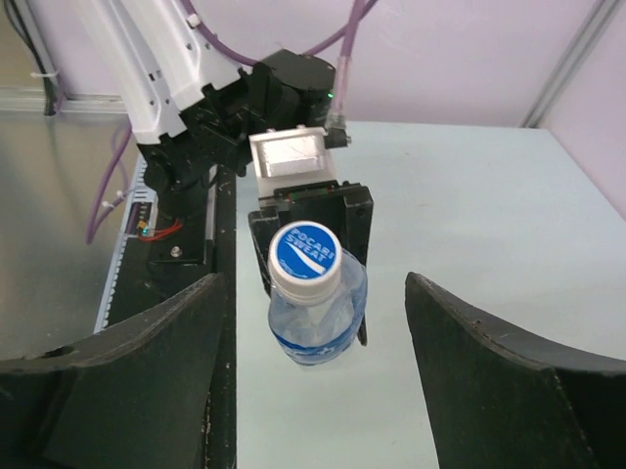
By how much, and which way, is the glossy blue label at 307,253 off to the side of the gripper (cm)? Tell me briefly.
Approximately 0.3 cm left.
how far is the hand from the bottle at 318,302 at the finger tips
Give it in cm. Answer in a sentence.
I'd put it at 1.7 cm.
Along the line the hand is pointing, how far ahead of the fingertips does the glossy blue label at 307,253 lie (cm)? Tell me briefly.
0.8 cm forward.
